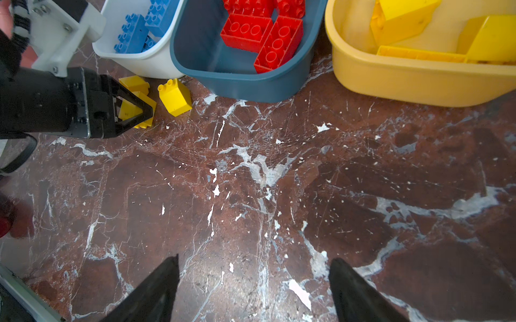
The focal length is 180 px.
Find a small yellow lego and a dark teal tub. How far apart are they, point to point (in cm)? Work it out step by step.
Small yellow lego: at (174, 93), depth ≈ 24.7 cm
Dark teal tub: at (205, 59), depth ≈ 24.8 cm
Gap across the image ≈ 6.0 cm
Depth gap = 24.8 - 24.7 = 0.1 cm
Distance = √(gap across the image² + depth gap²) = √(6.0² + 0.1²) = 6.0 cm
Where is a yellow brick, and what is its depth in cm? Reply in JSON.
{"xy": [129, 110], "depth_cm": 26.6}
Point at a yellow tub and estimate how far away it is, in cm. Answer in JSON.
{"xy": [425, 82], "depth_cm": 13.7}
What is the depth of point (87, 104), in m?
0.180
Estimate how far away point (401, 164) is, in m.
0.169
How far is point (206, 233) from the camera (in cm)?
21.8
